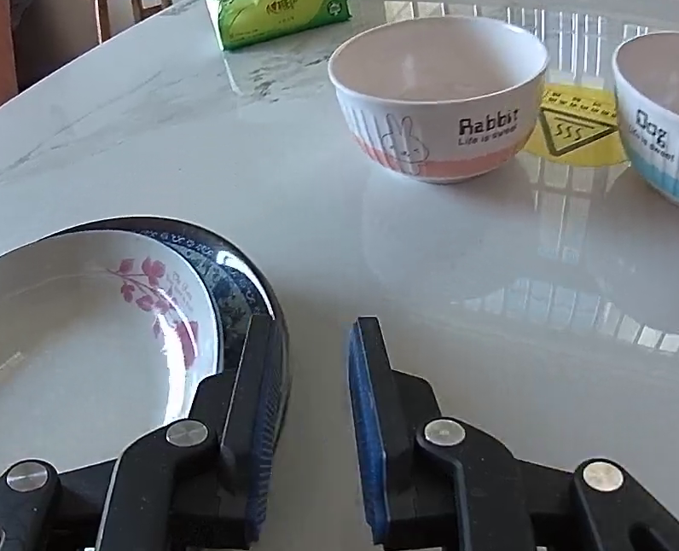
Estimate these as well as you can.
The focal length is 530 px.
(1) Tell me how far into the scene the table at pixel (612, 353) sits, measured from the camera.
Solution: 17.7cm
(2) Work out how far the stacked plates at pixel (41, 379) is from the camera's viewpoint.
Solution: 19.2cm
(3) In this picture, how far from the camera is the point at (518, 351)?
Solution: 18.6cm
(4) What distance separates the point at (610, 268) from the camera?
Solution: 20.4cm
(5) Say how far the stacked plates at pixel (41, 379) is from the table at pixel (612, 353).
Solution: 22.5cm
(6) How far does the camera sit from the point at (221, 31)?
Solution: 43.9cm
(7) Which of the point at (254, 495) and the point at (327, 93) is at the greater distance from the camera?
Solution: the point at (327, 93)
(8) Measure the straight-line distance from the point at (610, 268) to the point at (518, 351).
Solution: 6.1cm
